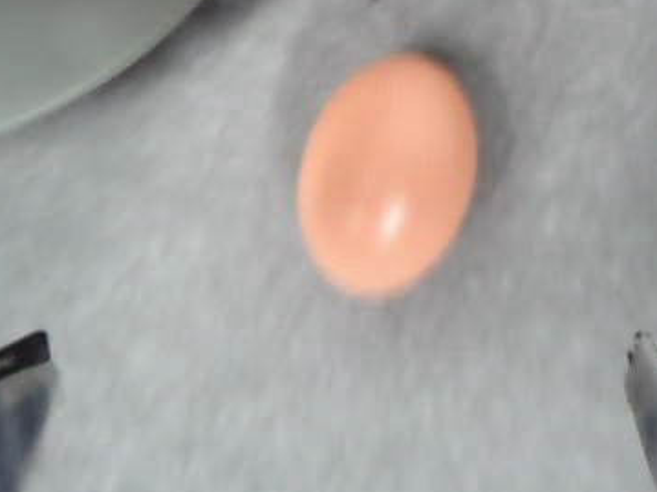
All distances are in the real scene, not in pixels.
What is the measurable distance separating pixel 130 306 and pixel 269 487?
64mm

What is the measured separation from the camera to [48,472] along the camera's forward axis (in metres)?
0.243

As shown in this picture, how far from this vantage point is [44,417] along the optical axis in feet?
0.416

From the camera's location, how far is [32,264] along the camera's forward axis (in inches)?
9.60

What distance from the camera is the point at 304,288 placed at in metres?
0.233

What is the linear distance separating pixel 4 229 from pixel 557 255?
6.24 inches

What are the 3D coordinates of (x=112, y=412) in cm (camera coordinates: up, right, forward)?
(-4.7, -6.1, 24.0)

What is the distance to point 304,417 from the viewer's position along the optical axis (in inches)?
9.16

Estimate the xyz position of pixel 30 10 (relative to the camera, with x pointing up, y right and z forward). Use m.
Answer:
(0.046, -0.058, 0.160)

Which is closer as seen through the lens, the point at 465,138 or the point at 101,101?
the point at 465,138

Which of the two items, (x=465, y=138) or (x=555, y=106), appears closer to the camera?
(x=465, y=138)

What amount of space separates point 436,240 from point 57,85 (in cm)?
9.7

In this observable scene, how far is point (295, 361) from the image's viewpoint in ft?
0.765

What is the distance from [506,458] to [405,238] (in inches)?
2.78

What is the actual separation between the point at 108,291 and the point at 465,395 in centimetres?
10.5

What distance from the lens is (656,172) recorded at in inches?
8.59

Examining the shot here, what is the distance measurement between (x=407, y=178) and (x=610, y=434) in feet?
0.295

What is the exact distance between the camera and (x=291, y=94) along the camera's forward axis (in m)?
0.233

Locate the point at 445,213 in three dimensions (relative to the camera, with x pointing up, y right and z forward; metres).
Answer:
(0.008, 0.028, 0.198)

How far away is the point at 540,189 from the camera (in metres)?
0.223
